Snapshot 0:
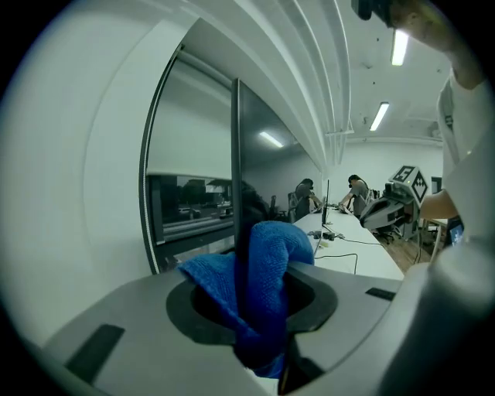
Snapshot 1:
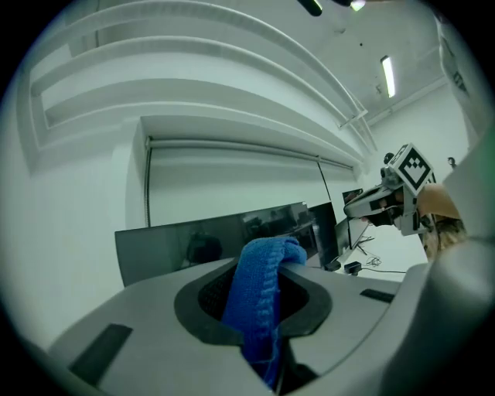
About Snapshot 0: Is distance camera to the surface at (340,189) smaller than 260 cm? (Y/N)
N
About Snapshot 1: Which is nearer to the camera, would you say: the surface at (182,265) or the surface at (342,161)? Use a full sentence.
Comparing the surface at (182,265) and the surface at (342,161), the smaller distance from the camera belongs to the surface at (182,265).
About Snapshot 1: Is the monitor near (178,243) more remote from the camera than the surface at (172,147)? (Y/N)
N
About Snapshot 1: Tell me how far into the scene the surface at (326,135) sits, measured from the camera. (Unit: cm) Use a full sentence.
From the lens, the surface at (326,135) is about 125.1 cm away.
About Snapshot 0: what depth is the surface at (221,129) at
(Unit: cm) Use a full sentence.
Relative to the camera, the surface at (221,129) sits at a depth of 53.4 cm.
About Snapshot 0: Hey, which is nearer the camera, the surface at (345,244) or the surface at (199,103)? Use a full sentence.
Of the surface at (345,244) and the surface at (199,103), the camera is closer to the surface at (199,103).
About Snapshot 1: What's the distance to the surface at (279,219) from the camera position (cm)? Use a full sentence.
The depth of the surface at (279,219) is 38.0 cm.
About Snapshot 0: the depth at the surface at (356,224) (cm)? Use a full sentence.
The distance from the camera to the surface at (356,224) comes out to 109.7 cm.
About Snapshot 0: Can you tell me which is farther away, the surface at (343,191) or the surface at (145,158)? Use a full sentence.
Comparing the surface at (343,191) with the surface at (145,158), the object at greater depth is the surface at (343,191).
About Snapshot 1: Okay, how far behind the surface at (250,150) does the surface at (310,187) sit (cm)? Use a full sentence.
The extra depth of the surface at (310,187) over the surface at (250,150) is 26.4 cm.
